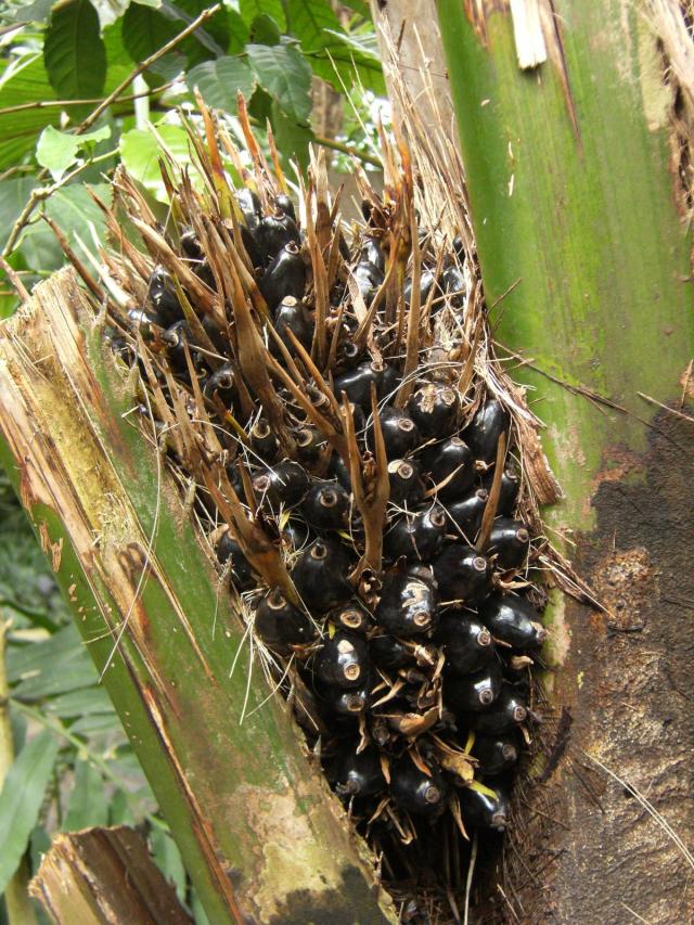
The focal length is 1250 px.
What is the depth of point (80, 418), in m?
0.622
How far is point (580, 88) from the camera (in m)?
0.600
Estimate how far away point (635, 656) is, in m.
0.594
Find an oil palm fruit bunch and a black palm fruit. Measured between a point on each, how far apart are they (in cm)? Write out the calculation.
Oil palm fruit bunch: pixel (345, 475), depth ~ 62.7 cm
Black palm fruit: pixel (323, 575), depth ~ 60.5 cm
Difference in the image plane ~ 4.9 cm
Depth difference = 62.7 - 60.5 = 2.2 cm
Distance = sqrt(difference in the image plane**2 + depth difference**2) = sqrt(4.9**2 + 2.2**2) = 5.4 cm
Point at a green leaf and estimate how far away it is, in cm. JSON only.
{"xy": [283, 77], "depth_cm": 88.1}
